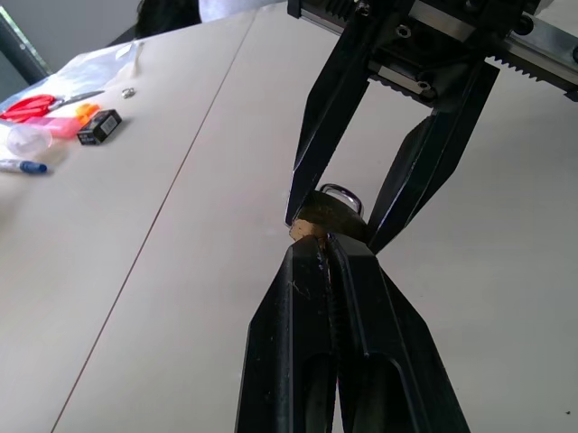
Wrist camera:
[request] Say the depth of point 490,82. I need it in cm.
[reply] About 11.1 cm.
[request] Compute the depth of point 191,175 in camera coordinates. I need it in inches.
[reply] About 12.0 in.
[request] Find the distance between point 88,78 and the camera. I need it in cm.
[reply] About 55.8 cm.
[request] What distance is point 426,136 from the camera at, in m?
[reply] About 0.112 m.
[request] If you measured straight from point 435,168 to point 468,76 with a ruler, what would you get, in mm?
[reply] About 31 mm.
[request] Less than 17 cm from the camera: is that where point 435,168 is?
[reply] Yes.
